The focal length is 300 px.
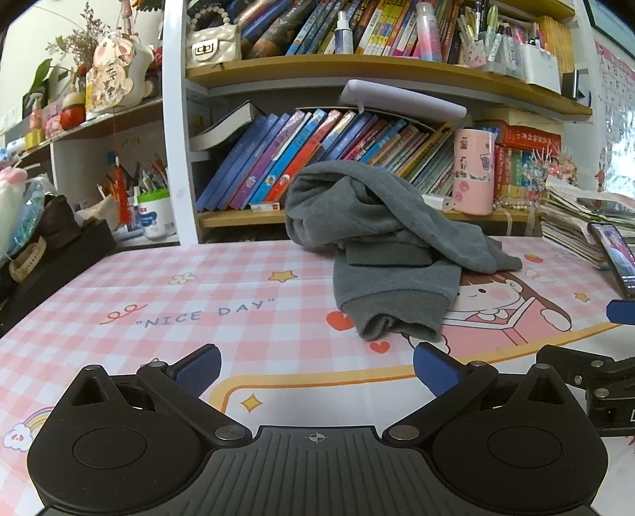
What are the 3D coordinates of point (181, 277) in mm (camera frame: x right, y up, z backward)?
(-188, -5, -378)

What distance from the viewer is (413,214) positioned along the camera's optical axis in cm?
31.8

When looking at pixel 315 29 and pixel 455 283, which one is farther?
pixel 315 29

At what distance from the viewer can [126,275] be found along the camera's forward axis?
396 millimetres

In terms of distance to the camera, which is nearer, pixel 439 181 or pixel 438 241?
pixel 438 241

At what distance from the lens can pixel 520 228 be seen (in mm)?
529

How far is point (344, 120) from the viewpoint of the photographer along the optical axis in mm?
516

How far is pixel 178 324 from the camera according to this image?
0.889ft

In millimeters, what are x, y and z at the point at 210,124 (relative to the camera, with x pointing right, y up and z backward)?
(-268, 370, -634)

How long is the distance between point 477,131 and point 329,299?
1.364 ft

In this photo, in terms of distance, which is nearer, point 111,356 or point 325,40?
point 111,356

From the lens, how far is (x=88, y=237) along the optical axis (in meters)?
0.458

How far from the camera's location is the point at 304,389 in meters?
0.194

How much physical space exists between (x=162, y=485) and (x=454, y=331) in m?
0.255

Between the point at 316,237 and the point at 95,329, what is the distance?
28.2 cm

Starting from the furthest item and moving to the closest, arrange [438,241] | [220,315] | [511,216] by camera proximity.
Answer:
[511,216] > [438,241] > [220,315]

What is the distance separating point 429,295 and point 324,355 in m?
0.111

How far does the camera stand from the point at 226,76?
448mm

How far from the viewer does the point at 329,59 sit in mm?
407

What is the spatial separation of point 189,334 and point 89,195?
2.306 ft

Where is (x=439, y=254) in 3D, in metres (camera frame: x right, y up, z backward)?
(0.153, 0.024, -0.354)

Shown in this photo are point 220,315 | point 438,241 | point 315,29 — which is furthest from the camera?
point 315,29

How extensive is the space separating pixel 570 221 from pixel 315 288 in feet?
1.550
